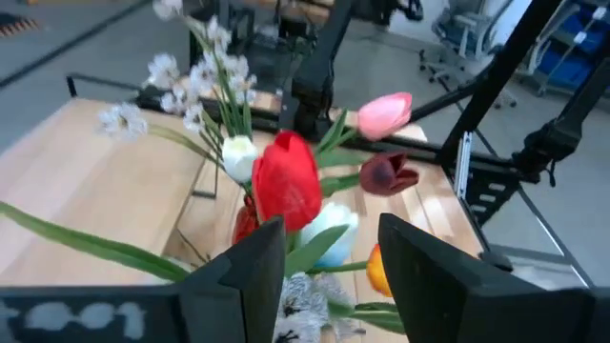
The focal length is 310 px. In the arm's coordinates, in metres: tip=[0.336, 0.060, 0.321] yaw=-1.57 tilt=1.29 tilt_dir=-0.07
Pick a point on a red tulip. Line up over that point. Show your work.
Red tulip: pixel (287, 191)
Going straight down, the gripper lands at: (305, 305)
Gap right in the picture ≈ -0.017 m
Gap up in the picture ≈ 0.030 m
Picture right, in the arm's axes = (cos(yaw), sin(yaw)) = (cos(-1.57), sin(-1.57)) = (0.001, -1.000)
Picture up, in the arm's axes = (-sin(yaw), cos(yaw)) = (1.000, 0.001)
Move = gap right × picture right + gap up × picture up = -0.017 × (0.001, -1.000) + 0.030 × (1.000, 0.001) = (0.030, 0.017) m
Target = tip + move = (0.336, 0.060) + (0.030, 0.017) = (0.366, 0.077) m
Distance to move = √(0.030² + 0.017²) = 0.034 m
Lined up to begin with (within 0.02 m)? 0.034 ≥ 0.02, so no
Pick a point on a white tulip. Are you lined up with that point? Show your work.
White tulip: pixel (240, 151)
Going straight down, the gripper lands at: (305, 305)
Gap right in the picture ≈ -0.054 m
Gap up in the picture ≈ 0.156 m
Picture right, in the arm's axes = (cos(yaw), sin(yaw)) = (cos(-1.57), sin(-1.57)) = (0.001, -1.000)
Picture up, in the arm's axes = (-sin(yaw), cos(yaw)) = (1.000, 0.001)
Move = gap right × picture right + gap up × picture up = -0.054 × (0.001, -1.000) + 0.156 × (1.000, 0.001) = (0.156, 0.054) m
Target = tip + move = (0.336, 0.060) + (0.156, 0.054) = (0.492, 0.114) m
Distance to move = √(0.156² + 0.054²) = 0.165 m
Lined up (within 0.02 m)? 0.165 ≥ 0.02, so no
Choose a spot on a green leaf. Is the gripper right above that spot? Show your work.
Green leaf: pixel (301, 258)
Going straight down, the gripper lands at: (305, 305)
Gap right in the picture ≈ -0.001 m
Gap up in the picture ≈ 0.030 m
Picture right, in the arm's axes = (cos(yaw), sin(yaw)) = (cos(-1.57), sin(-1.57)) = (0.001, -1.000)
Picture up, in the arm's axes = (-sin(yaw), cos(yaw)) = (1.000, 0.001)
Move = gap right × picture right + gap up × picture up = -0.001 × (0.001, -1.000) + 0.030 × (1.000, 0.001) = (0.030, 0.001) m
Target = tip + move = (0.336, 0.060) + (0.030, 0.001) = (0.366, 0.061) m
Distance to move = √(0.030² + 0.001²) = 0.030 m
Lined up (within 0.02 m)? 0.030 ≥ 0.02, so no
